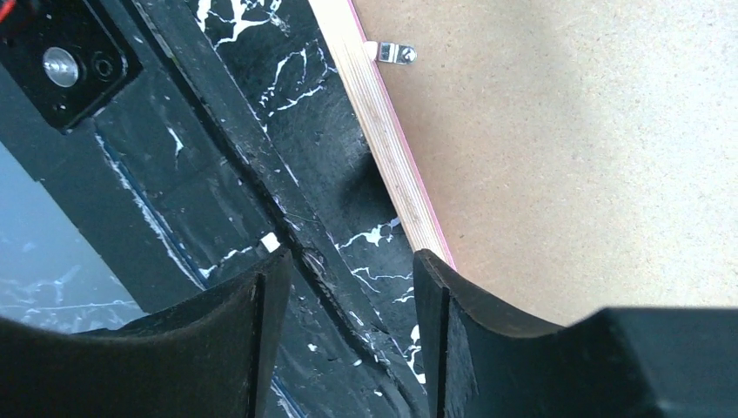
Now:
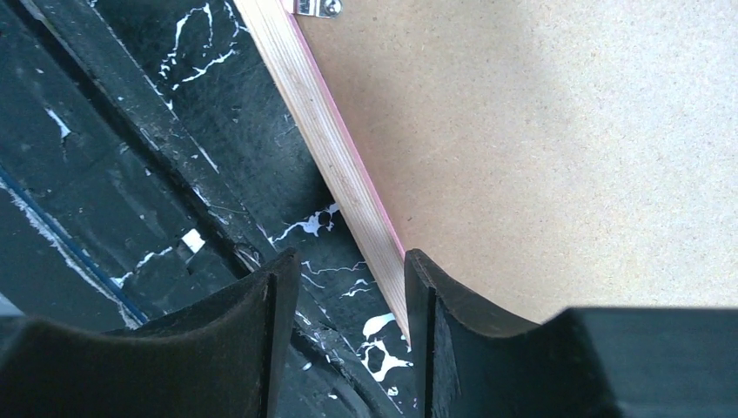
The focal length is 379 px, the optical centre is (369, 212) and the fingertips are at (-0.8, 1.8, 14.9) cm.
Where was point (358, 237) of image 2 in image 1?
[415, 250]
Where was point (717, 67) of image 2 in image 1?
out of view
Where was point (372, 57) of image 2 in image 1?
[438, 97]
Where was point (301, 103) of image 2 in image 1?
[376, 133]
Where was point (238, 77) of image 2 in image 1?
[322, 108]
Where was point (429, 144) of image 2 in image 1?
[483, 173]
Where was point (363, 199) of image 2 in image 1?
[422, 217]
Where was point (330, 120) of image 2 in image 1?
[399, 148]
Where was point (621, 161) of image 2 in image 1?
[663, 197]
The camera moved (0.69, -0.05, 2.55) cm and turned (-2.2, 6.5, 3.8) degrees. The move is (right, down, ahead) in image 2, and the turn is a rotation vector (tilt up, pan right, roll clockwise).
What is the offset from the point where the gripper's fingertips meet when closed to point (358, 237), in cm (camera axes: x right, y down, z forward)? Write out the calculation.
Match in image 1: (415, 250)
Lens distortion: small
With the camera's turn undone = (415, 250) rotated by (2.2, -6.5, -3.8) degrees = (374, 233)
Disparity in x = 374 - 358 = 16 px
Pixels from centre = 374 - 369 = 5 px
Depth = (focal length * move right - pixels from centre * move ahead) / disparity = (379 * 0.69 - 5 * 2.55) / 16 = (261.51 - 12.75) / 16 = 248.76 / 16 = 15.5 cm
Right of the camera = (x - centre x) * depth / focal length = (358 - 369) * 15.5 / 379 = -0.4 cm
Down from the camera = (y - centre y) * depth / focal length = (237 - 212) * 15.5 / 379 = 1.0 cm
Offset = (right, down, depth) - fingertips = (-0.4, 1.0, 15.5) - (-0.8, 1.8, 14.9) = (0.4, -0.8, 0.6) cm
Would the fingertips close on that exact spot? maybe
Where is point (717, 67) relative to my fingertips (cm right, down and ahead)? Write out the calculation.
Match in image 1: out of view, so can't triangulate
Estimated depth ≈ 13.6 cm
Right of the camera ≈ 12.7 cm
Down from the camera ≈ -5.3 cm
Offset = (right, down, depth) - fingertips = (12.7, -5.3, 13.6) - (-0.8, 1.8, 14.9) = (13.5, -7.1, -1.3) cm
Would the fingertips close on that exact spot? no
